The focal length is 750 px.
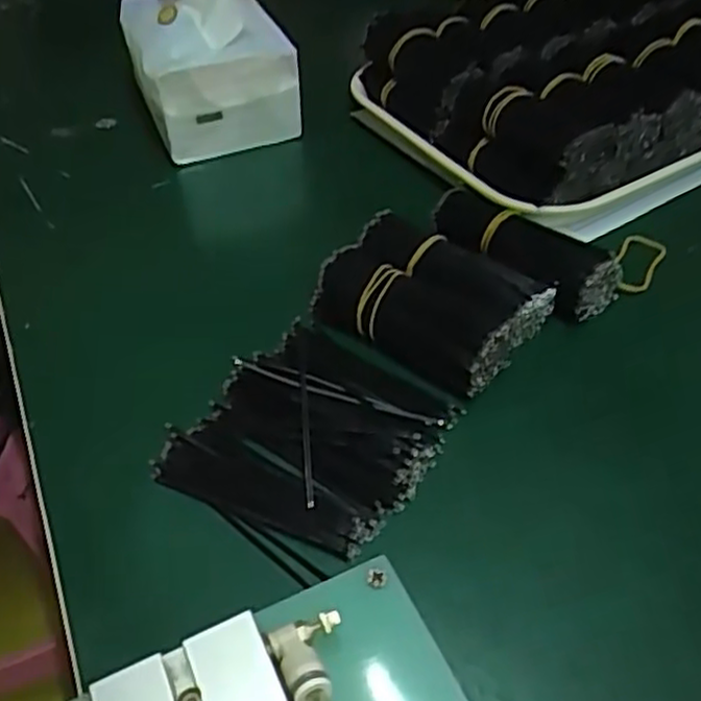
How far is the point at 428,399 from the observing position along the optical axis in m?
0.349

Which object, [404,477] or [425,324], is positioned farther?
[425,324]

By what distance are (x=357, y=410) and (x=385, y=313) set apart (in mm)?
59

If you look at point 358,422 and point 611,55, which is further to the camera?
point 611,55

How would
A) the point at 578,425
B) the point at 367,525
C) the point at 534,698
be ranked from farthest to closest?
the point at 578,425 → the point at 367,525 → the point at 534,698

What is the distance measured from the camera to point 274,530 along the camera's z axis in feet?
1.013

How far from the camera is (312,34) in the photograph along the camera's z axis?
79.5 centimetres

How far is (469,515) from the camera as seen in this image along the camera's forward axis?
308 millimetres

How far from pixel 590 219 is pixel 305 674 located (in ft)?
1.021

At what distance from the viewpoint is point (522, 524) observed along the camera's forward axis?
30.7cm

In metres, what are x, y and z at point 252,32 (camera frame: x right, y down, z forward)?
(-0.065, -0.211, 0.498)

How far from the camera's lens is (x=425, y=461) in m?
0.324

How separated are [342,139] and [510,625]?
0.368m

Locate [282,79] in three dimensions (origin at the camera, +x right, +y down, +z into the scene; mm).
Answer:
(-45, -178, 495)

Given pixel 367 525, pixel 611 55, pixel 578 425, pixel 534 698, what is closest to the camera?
pixel 534 698

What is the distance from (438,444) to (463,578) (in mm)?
67

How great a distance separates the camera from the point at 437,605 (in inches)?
10.89

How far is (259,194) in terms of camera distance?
548 millimetres

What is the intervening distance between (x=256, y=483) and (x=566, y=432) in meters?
0.142

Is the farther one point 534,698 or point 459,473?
point 459,473

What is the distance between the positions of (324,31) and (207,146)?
1.191ft

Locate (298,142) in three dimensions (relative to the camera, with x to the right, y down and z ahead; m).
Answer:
(-0.037, -0.148, 0.534)

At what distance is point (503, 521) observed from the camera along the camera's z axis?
0.307 meters
